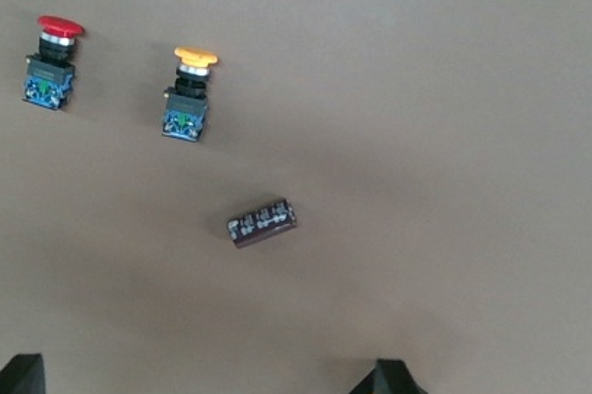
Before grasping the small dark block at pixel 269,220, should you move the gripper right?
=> yes
